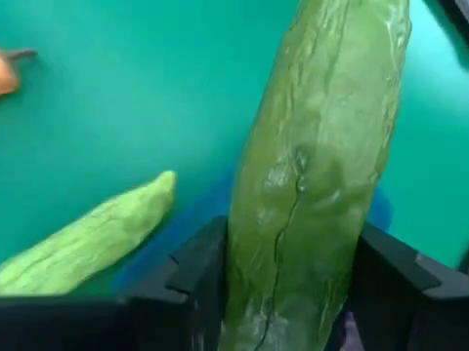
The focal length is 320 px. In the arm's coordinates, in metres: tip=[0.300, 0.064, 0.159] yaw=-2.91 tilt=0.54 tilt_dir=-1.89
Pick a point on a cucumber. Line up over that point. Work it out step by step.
Cucumber: at (320, 166)
Spot straight below the gripper: (286, 228)
Gap right in the image ≈ -0.004 m
Gap up in the image ≈ 0.018 m
Image right, in the arm's axes = (cos(yaw), sin(yaw)) = (cos(-2.91), sin(-2.91)) = (-0.973, -0.230)
Image up, in the arm's axes = (-sin(yaw), cos(yaw)) = (0.230, -0.973)
Move = gap right × image right + gap up × image up = -0.004 × (-0.973, -0.230) + 0.018 × (0.230, -0.973) = (0.008, -0.017) m
Target = tip + move = (0.300, 0.064) + (0.008, -0.017) = (0.308, 0.047) m
Distance to move = √(0.008² + (-0.017)²) = 0.019 m
Lined up before the move (within 0.02 m)? 0.019 < 0.02, so yes
